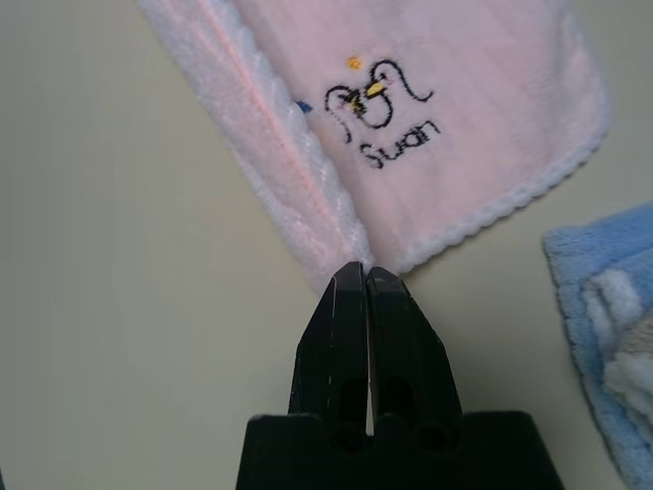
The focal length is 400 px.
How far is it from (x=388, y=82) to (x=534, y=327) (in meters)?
0.126

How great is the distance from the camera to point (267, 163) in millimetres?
153

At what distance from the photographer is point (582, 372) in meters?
0.162

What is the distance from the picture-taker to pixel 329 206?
0.145 meters

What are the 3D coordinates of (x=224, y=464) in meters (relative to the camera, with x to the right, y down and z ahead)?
(-0.040, 0.090, 0.165)

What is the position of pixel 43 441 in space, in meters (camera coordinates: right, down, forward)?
(-0.117, 0.081, 0.167)

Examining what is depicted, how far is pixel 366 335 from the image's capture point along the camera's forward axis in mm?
90

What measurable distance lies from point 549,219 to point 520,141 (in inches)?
1.49

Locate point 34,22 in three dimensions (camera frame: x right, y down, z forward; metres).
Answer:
(-0.139, -0.109, 0.191)

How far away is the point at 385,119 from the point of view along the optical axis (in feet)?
0.589

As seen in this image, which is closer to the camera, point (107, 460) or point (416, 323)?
point (416, 323)

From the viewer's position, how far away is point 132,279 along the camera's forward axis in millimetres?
175

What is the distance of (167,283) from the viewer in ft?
0.573

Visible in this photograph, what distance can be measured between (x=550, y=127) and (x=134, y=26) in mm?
202

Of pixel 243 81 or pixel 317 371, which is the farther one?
pixel 243 81

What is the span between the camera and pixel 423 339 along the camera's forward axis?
0.287ft

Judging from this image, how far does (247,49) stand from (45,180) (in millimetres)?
110

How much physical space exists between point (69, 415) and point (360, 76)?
19.5 centimetres

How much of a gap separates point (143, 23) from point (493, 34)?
0.167 metres

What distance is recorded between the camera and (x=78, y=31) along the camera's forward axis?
19.0cm

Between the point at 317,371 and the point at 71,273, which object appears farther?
the point at 71,273
